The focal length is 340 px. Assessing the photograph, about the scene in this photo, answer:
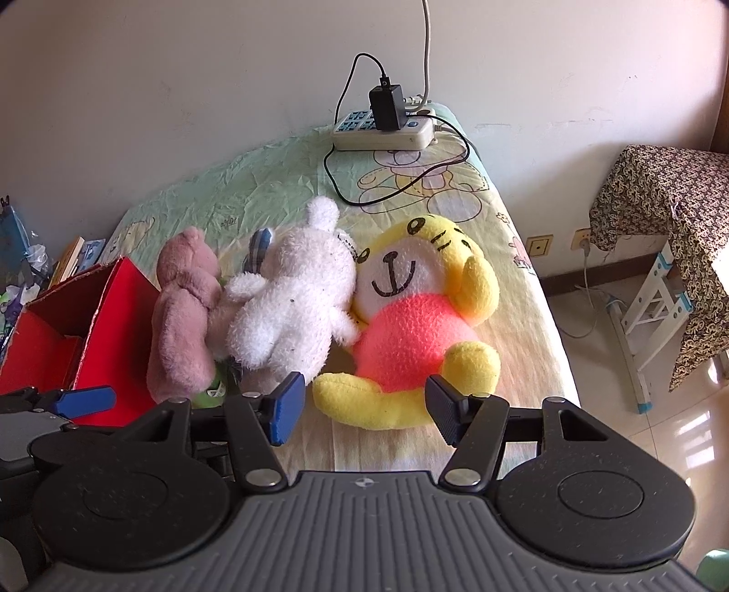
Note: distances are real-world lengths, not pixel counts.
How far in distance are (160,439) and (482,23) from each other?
706 millimetres

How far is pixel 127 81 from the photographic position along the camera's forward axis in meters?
0.456

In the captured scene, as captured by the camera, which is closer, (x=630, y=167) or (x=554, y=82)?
(x=554, y=82)

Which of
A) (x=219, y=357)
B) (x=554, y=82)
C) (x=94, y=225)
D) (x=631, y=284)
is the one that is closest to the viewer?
(x=219, y=357)

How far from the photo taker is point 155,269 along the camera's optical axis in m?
0.483

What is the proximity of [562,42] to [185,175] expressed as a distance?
865mm

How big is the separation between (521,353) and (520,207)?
663 mm

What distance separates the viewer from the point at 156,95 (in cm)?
50.2

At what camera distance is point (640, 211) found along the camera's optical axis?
60.5 cm

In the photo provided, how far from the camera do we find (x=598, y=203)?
2.532 ft

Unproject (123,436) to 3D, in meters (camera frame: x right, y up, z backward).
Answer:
(-0.058, -0.033, -0.061)

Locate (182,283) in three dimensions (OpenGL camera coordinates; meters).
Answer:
(-0.151, 0.011, -0.252)

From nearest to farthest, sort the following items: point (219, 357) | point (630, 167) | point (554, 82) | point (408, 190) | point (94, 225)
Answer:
1. point (219, 357)
2. point (408, 190)
3. point (554, 82)
4. point (630, 167)
5. point (94, 225)

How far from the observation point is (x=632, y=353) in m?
0.857

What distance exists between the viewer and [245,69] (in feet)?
1.646

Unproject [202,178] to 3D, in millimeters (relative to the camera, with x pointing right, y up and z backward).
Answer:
(-346, 248, -633)

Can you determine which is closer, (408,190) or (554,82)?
(408,190)

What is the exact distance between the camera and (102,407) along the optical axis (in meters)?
0.176

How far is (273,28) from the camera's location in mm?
446

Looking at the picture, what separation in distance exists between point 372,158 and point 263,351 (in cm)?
38.6

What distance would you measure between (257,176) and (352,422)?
49.2cm

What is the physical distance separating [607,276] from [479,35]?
0.971 meters

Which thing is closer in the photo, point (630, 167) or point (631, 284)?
point (630, 167)
